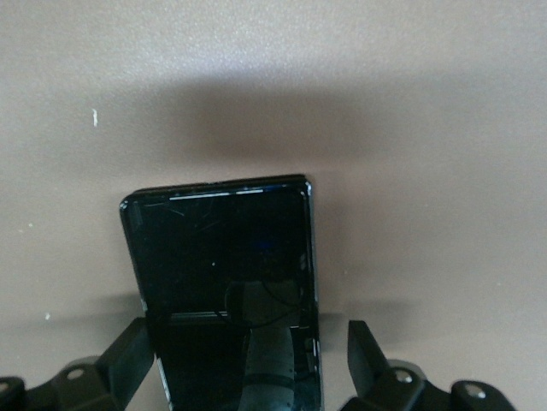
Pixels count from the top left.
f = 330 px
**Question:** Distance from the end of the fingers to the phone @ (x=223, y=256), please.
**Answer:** Approximately 0.054 metres.

